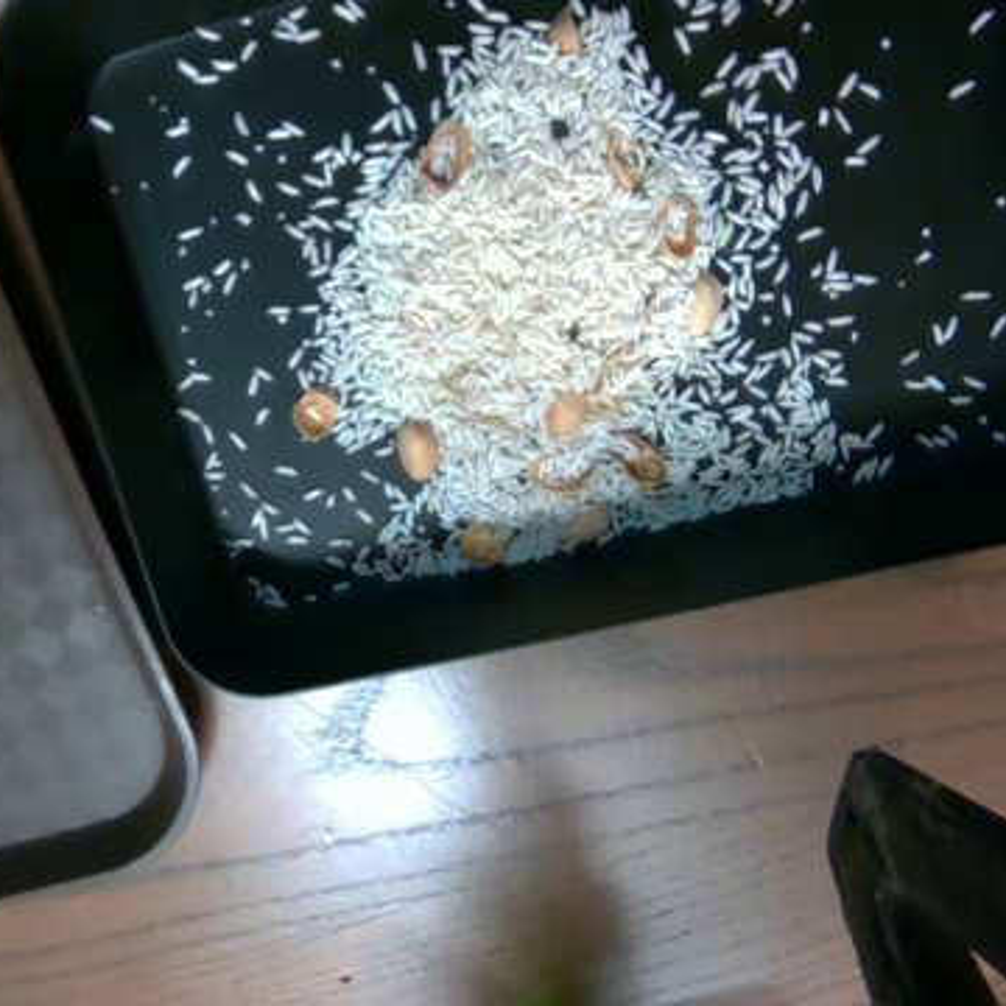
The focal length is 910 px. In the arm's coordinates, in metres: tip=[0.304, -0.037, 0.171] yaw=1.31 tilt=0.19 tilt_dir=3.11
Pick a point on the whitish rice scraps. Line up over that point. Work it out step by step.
Whitish rice scraps: pixel (523, 333)
Going straight down, the gripper lands at: (405, 470)
Gap right in the picture ~ 0.033 m
Gap up in the picture ~ 0.041 m
Picture right, in the arm's axes = (cos(yaw), sin(yaw)) = (cos(1.31), sin(1.31)) = (0.258, 0.966)
Picture up, in the arm's axes = (-sin(yaw), cos(yaw)) = (-0.966, 0.258)
Move = gap right * picture right + gap up * picture up = 0.033 * (0.258, 0.966) + 0.041 * (-0.966, 0.258) = (-0.031, 0.042) m
Target = tip + move = (0.304, -0.037) + (-0.031, 0.042) = (0.273, 0.005) m
Distance to move = sqrt((-0.031)**2 + 0.042**2) = 0.052 m
Lined up already (within 0.02 m)? 0.052 >= 0.02, so no
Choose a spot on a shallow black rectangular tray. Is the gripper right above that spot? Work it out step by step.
Shallow black rectangular tray: pixel (222, 621)
Going straight down, the gripper lands at: (405, 470)
Gap right in the picture ~ -0.055 m
Gap up in the picture ~ -0.046 m
Picture right, in the arm's axes = (cos(yaw), sin(yaw)) = (cos(1.31), sin(1.31)) = (0.258, 0.966)
Picture up, in the arm's axes = (-sin(yaw), cos(yaw)) = (-0.966, 0.258)
Move = gap right * picture right + gap up * picture up = -0.055 * (0.258, 0.966) + (-0.046) * (-0.966, 0.258) = (0.030, -0.065) m
Target = tip + move = (0.304, -0.037) + (0.030, -0.065) = (0.334, -0.102) m
Distance to move = sqrt(0.030**2 + (-0.065)**2) = 0.072 m
Lined up (within 0.02 m)? 0.072 >= 0.02, so no
